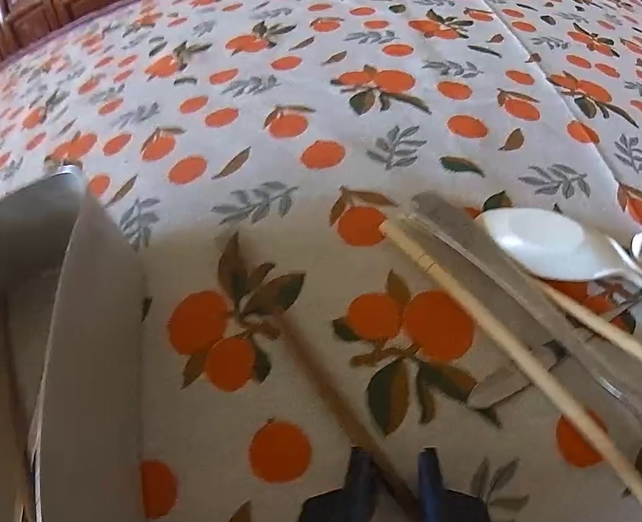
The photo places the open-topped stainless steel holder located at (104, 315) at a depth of 13.1 centimetres.
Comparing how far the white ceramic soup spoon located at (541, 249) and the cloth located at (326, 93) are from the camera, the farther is the cloth.
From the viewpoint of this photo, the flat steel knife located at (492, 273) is 14.6 centimetres away.
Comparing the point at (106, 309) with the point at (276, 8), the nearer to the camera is the point at (106, 309).
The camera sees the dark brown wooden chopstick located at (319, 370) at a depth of 13.9 centimetres.
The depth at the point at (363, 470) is 10.3 centimetres.
